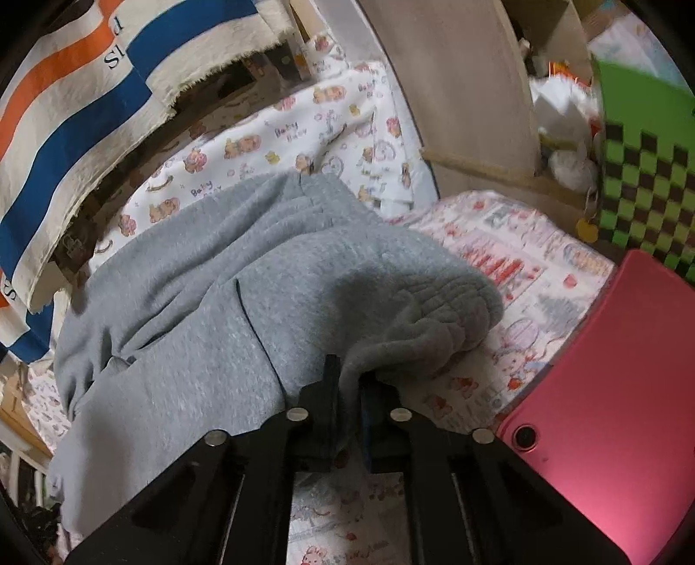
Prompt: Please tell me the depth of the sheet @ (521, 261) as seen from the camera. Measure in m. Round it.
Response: 0.15

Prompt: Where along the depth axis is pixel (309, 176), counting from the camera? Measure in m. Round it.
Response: 0.31

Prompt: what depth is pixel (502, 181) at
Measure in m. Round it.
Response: 0.26

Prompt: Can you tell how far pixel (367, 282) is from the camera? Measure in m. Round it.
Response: 0.14

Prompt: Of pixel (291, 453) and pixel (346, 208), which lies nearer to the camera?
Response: pixel (291, 453)

